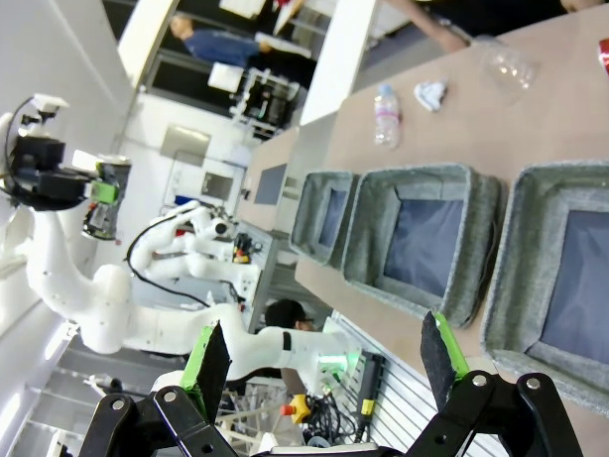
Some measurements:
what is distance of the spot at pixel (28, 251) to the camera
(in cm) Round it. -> Its depth is about 269 centimeters.
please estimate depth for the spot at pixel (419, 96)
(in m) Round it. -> I'd estimate 0.66 meters.
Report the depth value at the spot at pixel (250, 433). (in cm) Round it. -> Close to 222 centimeters.
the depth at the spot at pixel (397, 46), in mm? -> Roughly 2699 millimeters from the viewpoint.
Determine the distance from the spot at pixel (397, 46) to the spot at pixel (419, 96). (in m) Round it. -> Roughly 2.45 meters in a straight line.
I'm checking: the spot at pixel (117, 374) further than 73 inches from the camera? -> Yes
